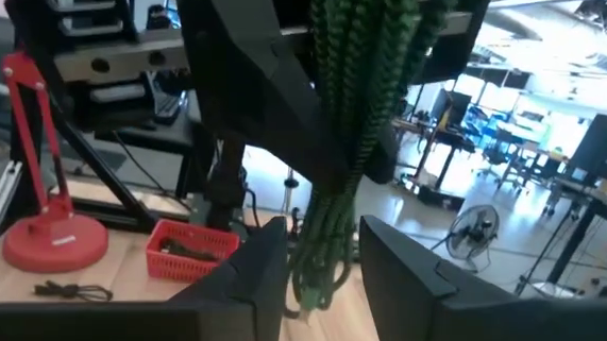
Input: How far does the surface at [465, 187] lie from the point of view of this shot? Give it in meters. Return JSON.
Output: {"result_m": 4.96}
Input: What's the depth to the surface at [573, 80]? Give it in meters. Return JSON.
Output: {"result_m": 5.00}
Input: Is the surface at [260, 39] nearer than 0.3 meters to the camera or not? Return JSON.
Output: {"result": true}
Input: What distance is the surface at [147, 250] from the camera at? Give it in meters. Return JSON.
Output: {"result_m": 0.55}
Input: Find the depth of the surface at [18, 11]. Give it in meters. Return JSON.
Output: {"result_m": 0.10}
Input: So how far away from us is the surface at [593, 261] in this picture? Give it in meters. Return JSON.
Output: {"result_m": 3.64}
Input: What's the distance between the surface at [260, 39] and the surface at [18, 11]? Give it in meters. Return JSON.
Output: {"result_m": 0.08}
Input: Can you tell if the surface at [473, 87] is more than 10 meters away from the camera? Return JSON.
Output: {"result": false}
